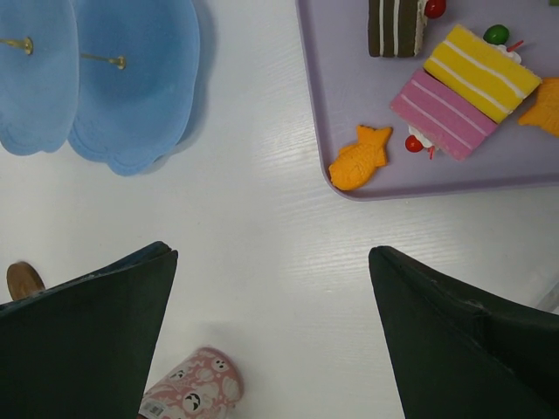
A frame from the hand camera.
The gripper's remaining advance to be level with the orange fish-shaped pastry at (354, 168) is 4.9 in.
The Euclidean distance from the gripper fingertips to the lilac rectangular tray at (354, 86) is 7.6 in.
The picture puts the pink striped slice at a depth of 9.3 in.
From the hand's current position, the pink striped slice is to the right.
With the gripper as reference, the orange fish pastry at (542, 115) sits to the right.
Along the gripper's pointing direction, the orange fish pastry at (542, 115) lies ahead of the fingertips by 4.3 in.
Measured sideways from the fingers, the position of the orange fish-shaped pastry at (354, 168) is 2.6 in right.
